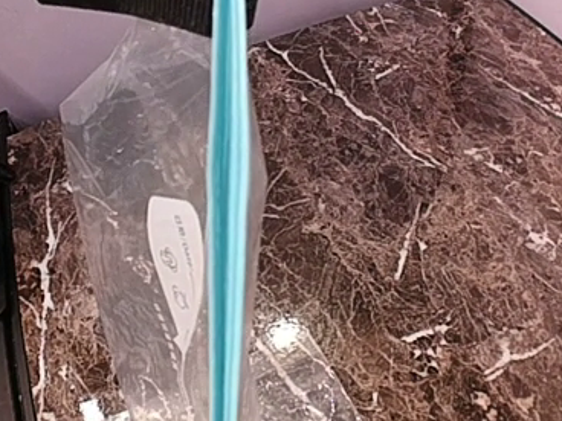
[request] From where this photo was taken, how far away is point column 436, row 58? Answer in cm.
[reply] 59.8 centimetres.
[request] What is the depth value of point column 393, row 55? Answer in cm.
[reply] 60.6 centimetres.
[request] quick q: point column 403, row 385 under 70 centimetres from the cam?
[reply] Yes.
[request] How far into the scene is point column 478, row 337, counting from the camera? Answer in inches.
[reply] 15.4 inches.
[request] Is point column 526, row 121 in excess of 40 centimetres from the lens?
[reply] Yes.
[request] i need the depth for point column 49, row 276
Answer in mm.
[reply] 456 millimetres.
